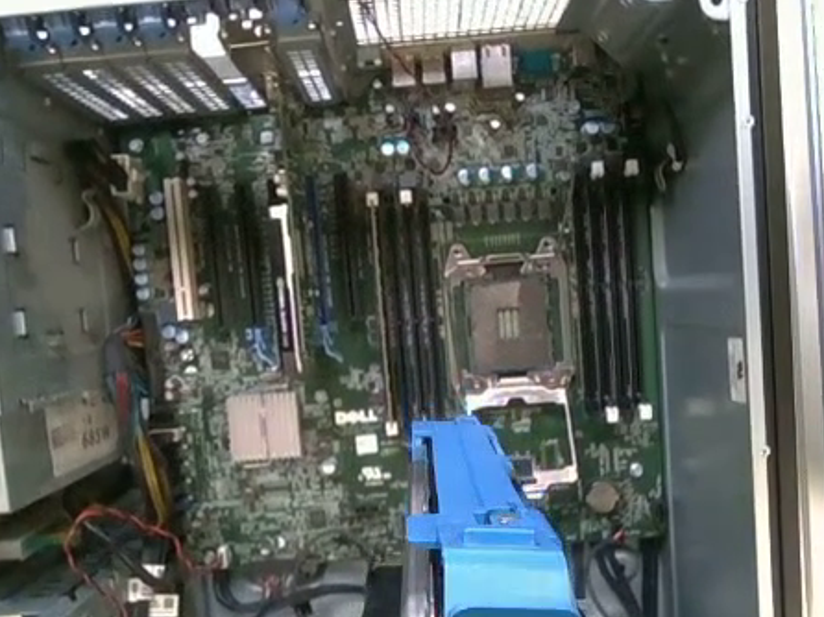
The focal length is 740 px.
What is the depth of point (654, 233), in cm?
45.5
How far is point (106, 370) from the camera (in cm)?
39.8
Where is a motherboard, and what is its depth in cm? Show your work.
Pixel: (377, 263)
Opposite edges: (146, 341), (652, 285)
Size in the image = sqrt((652 - 146)^2 + (341 - 285)^2) = 509 px
Physical size: about 31.9 cm
Distance from the camera = focal length * physical size / size in the image = 740 * 31.9 / 509 = 46.4 cm
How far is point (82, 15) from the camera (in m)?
0.317
